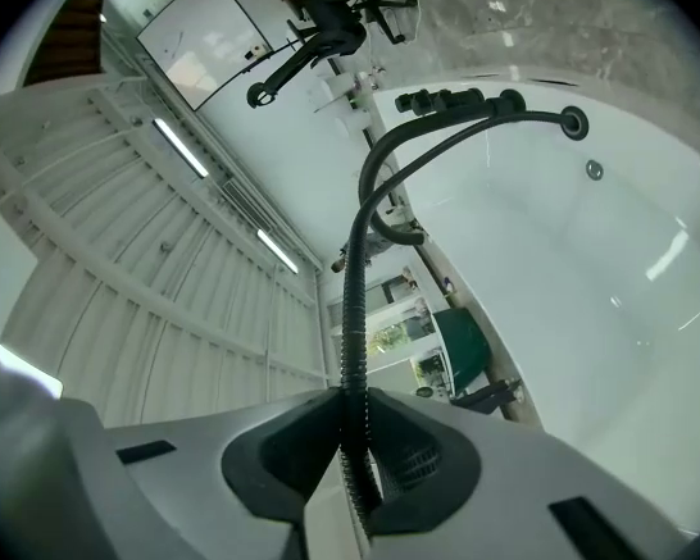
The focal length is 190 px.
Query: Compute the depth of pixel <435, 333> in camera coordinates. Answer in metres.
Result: 3.09
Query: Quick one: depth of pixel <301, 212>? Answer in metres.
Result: 4.32
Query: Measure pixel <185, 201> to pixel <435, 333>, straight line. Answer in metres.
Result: 4.42
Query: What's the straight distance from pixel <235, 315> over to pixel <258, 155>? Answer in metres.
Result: 3.06
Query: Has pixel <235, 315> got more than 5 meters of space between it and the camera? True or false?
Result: False.
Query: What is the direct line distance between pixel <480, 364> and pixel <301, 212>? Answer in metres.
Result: 4.46
